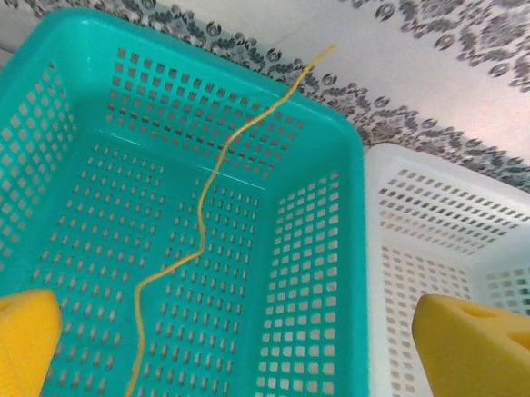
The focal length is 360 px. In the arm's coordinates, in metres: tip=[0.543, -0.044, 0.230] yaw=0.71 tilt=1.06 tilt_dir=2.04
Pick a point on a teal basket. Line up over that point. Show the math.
Teal basket: pixel (82, 156)
Where the gripper would land: (125, 368)
Gap right in the picture: about -0.065 m
Gap up in the picture: about 0.162 m
Picture right, in the arm's axes = (cos(yaw), sin(yaw)) = (cos(0.71), sin(0.71)) = (0.758, 0.652)
Picture up, in the arm's axes = (-sin(yaw), cos(yaw)) = (-0.652, 0.758)
Move = gap right * picture right + gap up * picture up = -0.065 * (0.758, 0.652) + 0.162 * (-0.652, 0.758) = (-0.155, 0.080) m
New position = tip + move = (0.543, -0.044) + (-0.155, 0.080) = (0.388, 0.036) m
Distance to move = sqrt((-0.155)^2 + 0.080^2) = 0.174 m
Lined up to begin with (within 0.02 m)? 0.174 >= 0.02, so no
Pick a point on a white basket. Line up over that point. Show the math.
White basket: pixel (450, 226)
Where the gripper would land: (125, 368)
Gap right in the picture: about 0.311 m
Gap up in the picture: about 0.141 m
Picture right, in the arm's axes = (cos(yaw), sin(yaw)) = (cos(0.71), sin(0.71)) = (0.758, 0.652)
Picture up, in the arm's axes = (-sin(yaw), cos(yaw)) = (-0.652, 0.758)
Move = gap right * picture right + gap up * picture up = 0.311 * (0.758, 0.652) + 0.141 * (-0.652, 0.758) = (0.144, 0.310) m
New position = tip + move = (0.543, -0.044) + (0.144, 0.310) = (0.687, 0.266) m
Distance to move = sqrt(0.144^2 + 0.310^2) = 0.342 m
Lined up to begin with (within 0.02 m)? 0.342 >= 0.02, so no
